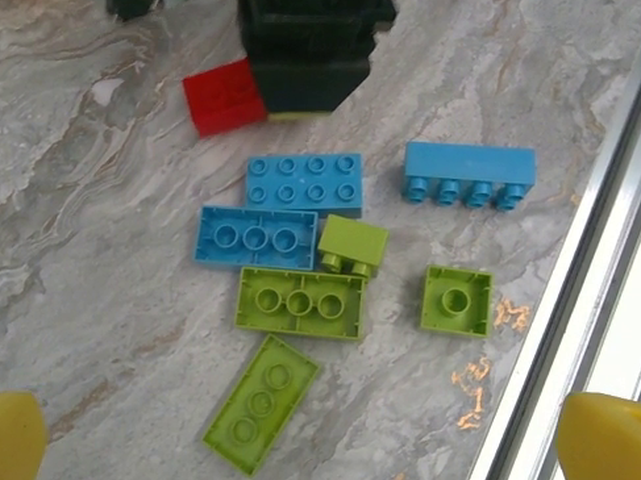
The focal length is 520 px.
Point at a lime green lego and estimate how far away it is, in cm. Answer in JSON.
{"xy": [277, 379], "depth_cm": 26.5}
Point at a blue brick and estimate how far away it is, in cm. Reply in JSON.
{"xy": [478, 175], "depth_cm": 25.8}
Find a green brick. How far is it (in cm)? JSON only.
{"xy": [279, 300], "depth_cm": 26.4}
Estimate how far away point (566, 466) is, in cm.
9.1
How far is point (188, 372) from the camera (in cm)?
28.0
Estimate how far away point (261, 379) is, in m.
0.267
